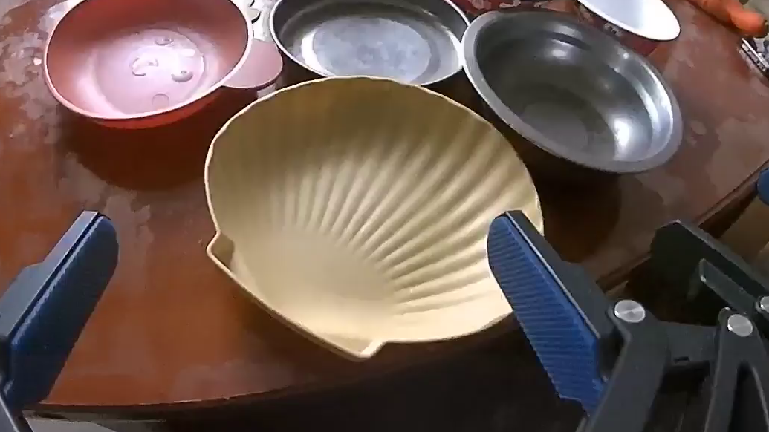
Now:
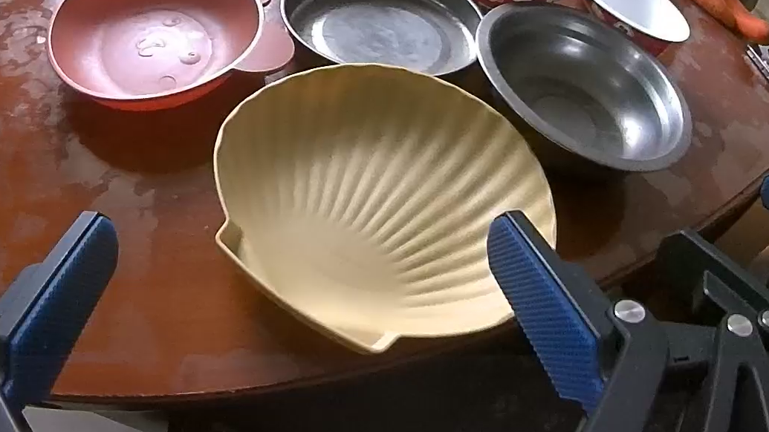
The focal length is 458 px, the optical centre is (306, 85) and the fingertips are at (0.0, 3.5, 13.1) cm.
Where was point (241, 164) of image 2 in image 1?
[233, 179]
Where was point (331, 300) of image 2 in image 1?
[322, 310]
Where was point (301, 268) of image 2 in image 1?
[292, 279]
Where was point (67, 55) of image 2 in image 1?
[62, 76]
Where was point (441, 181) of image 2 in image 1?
[429, 190]
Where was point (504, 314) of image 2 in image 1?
[494, 317]
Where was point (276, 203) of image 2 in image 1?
[268, 215]
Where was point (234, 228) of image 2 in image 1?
[226, 241]
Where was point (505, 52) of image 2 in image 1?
[493, 59]
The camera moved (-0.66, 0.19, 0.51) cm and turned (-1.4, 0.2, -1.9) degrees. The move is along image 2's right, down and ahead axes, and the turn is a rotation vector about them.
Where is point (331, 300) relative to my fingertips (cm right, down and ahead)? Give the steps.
Match in image 1: (322, 310)
Lens distortion: significant, but it mostly cancels in the depth
Corrected for the turn = (322, 310) rotated by (1.4, -0.2, 1.9) degrees = (313, 297)
Disparity in x = 313 - 331 = -18 px
Pixels from centre = 313 - 306 = 7 px
Depth = (focal length * move right - pixels from centre * move ahead) / disparity = (458 * (-0.66) - 7 * 0.51) / (-18) = (-302.28 - 3.57) / (-18) = -305.85 / (-18) = 17.0 cm
Right of the camera ~ 1.0 cm
Down from the camera ~ 8.7 cm
Offset = (right, down, depth) - fingertips = (1.0, 8.7, 17.0) - (0.0, 3.5, 13.1) = (1.0, 5.2, 3.9) cm
Between the fingers? no
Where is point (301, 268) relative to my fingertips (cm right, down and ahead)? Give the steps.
Match in image 1: (292, 279)
Lens distortion: small
Corrected for the turn = (292, 279) rotated by (1.4, -0.2, 1.9) degrees = (284, 265)
Disparity in x = 284 - 301 = -17 px
Pixels from centre = 284 - 306 = -22 px
Depth = (focal length * move right - pixels from centre * move ahead) / disparity = (458 * (-0.66) - (-22) * 0.51) / (-17) = (-302.28 - (-11.22)) / (-17) = -291.06 / (-17) = 17.1 cm
Right of the camera ~ -0.2 cm
Down from the camera ~ 7.3 cm
Offset = (right, down, depth) - fingertips = (-0.2, 7.3, 17.1) - (0.0, 3.5, 13.1) = (-0.2, 3.8, 4.0) cm
Between the fingers? no
